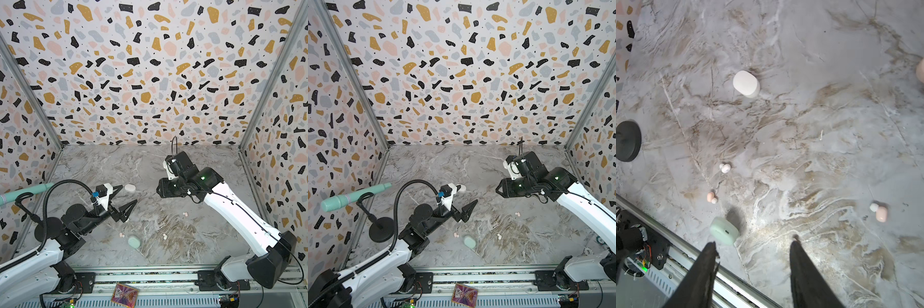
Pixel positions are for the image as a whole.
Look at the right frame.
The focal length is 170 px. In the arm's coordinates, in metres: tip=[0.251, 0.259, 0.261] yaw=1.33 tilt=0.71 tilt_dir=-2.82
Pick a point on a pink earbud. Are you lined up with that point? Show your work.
Pink earbud: pixel (881, 213)
Where the gripper would land if lowered vertically: (807, 196)
Gap right in the picture ≈ 0.110 m
Gap up in the picture ≈ -0.018 m
Picture right, in the arm's axes = (cos(yaw), sin(yaw)) = (cos(1.33), sin(1.33)) = (0.238, 0.971)
Picture up, in the arm's axes = (-sin(yaw), cos(yaw)) = (-0.971, 0.238)
Move = gap right × picture right + gap up × picture up = 0.110 × (0.238, 0.971) + (-0.018) × (-0.971, 0.238) = (0.044, 0.103) m
New position = tip + move = (0.251, 0.259) + (0.044, 0.103) = (0.295, 0.362) m
Length of the move = √(0.044² + 0.103²) = 0.112 m
Lined up (within 0.02 m)? 0.112 ≥ 0.02, so no
